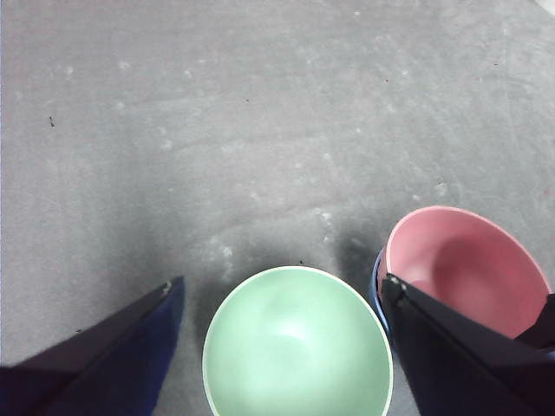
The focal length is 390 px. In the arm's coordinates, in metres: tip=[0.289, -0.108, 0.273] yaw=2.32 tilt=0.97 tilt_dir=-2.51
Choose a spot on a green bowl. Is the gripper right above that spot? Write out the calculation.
Green bowl: pixel (295, 347)
Spot straight below the gripper: (236, 399)
Error right in the picture ~ 0.056 m
Error up in the picture ~ 0.052 m
Picture right, in the arm's axes = (cos(yaw), sin(yaw)) = (cos(2.32), sin(2.32)) = (-0.681, 0.732)
Picture up, in the arm's axes = (-sin(yaw), cos(yaw)) = (-0.732, -0.681)
Move = error right * picture right + error up * picture up = 0.056 * (-0.681, 0.732) + 0.052 * (-0.732, -0.681) = (-0.076, 0.006) m
New position = tip + move = (0.289, -0.108) + (-0.076, 0.006) = (0.213, -0.102) m
Distance to move = sqrt((-0.076)**2 + 0.006**2) = 0.076 m
Lined up (within 0.02 m)? 0.076 >= 0.02, so no
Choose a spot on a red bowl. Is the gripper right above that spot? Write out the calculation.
Red bowl: pixel (468, 259)
Spot straight below the gripper: (236, 399)
Error right in the picture ~ 0.221 m
Error up in the picture ~ 0.128 m
Picture right, in the arm's axes = (cos(yaw), sin(yaw)) = (cos(2.32), sin(2.32)) = (-0.681, 0.732)
Picture up, in the arm's axes = (-sin(yaw), cos(yaw)) = (-0.732, -0.681)
Move = error right * picture right + error up * picture up = 0.221 * (-0.681, 0.732) + 0.128 * (-0.732, -0.681) = (-0.244, 0.075) m
New position = tip + move = (0.289, -0.108) + (-0.244, 0.075) = (0.045, -0.033) m
Distance to move = sqrt((-0.244)**2 + 0.075**2) = 0.255 m
Lined up (within 0.02 m)? 0.255 >= 0.02, so no
